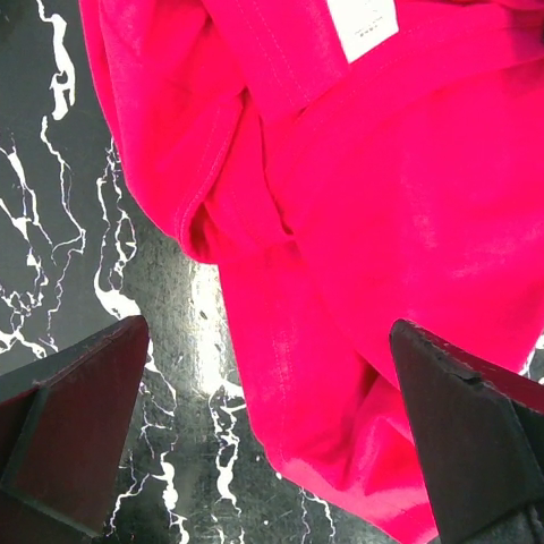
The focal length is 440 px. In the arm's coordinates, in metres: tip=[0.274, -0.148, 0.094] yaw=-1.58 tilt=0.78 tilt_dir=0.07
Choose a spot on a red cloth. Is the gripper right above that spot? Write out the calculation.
Red cloth: at (405, 181)
Going straight down, the gripper lands at: (280, 303)
Offset right in the image ≈ 0.055 m
Offset up in the image ≈ 0.058 m
Image right, in the arm's axes = (cos(yaw), sin(yaw)) = (cos(-1.58), sin(-1.58)) = (-0.009, -1.000)
Image up, in the arm's axes = (-sin(yaw), cos(yaw)) = (1.000, -0.009)
Move = offset right × image right + offset up × image up = 0.055 × (-0.009, -1.000) + 0.058 × (1.000, -0.009) = (0.058, -0.056) m
Target = tip + move = (0.274, -0.148) + (0.058, -0.056) = (0.332, -0.204) m
Length of the move = √(0.058² + (-0.056)²) = 0.081 m
Lined up (within 0.02 m)? 0.081 ≥ 0.02, so no
